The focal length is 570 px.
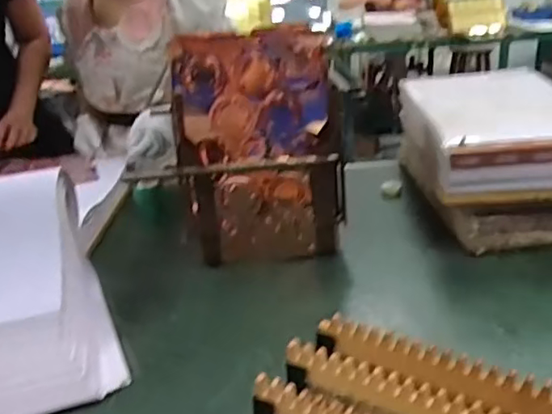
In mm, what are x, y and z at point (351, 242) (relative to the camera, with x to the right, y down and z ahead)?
(153, 73, 1153)

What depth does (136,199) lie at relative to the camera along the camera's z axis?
3.358 feet

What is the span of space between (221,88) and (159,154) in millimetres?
487

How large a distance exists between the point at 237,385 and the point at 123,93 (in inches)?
34.29

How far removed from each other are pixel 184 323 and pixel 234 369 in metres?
0.115

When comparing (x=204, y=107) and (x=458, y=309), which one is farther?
(x=204, y=107)

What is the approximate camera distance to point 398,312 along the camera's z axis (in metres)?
1.189

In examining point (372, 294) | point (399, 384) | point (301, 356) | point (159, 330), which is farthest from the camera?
point (372, 294)

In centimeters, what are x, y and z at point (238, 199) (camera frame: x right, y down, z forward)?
(-5.3, -1.1, 81.1)

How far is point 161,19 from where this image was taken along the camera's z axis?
1171 millimetres

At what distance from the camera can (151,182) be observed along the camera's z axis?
3.450ft

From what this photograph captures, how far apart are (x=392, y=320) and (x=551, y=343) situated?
0.582m

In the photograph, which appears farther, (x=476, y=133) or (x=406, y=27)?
(x=406, y=27)

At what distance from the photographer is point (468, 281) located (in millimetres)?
745

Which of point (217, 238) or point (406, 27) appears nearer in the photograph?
point (217, 238)

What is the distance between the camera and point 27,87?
139.8cm

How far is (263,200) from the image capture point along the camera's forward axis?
81.4cm

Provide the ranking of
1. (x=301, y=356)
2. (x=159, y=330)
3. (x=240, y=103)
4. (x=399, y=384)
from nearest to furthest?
(x=399, y=384), (x=301, y=356), (x=159, y=330), (x=240, y=103)

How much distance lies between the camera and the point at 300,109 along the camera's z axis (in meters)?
0.781

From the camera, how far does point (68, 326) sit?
2.176 feet

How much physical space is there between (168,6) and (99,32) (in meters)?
0.175

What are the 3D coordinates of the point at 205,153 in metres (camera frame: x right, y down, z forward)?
(-0.100, -0.076, 0.812)

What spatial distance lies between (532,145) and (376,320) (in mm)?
561
